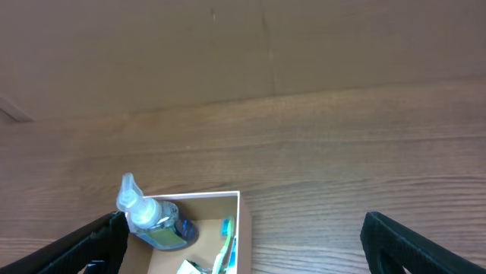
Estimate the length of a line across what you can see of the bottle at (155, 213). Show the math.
Actual span ≈ 6.2 cm
Edges: (139, 236), (164, 201)
Apparent span = √((164 − 139)² + (236 − 201)²) = 43 px
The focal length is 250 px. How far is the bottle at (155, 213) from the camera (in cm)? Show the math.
Depth = focal length × actual span ÷ apparent span = 250 × 6.2 ÷ 43 = 36.0 cm
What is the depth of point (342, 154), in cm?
49.3
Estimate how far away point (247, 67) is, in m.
0.588
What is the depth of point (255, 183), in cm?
49.3
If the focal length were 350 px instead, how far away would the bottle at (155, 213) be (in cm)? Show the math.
Depth = focal length × actual span ÷ apparent span = 350 × 6.2 ÷ 43 = 50.5 cm
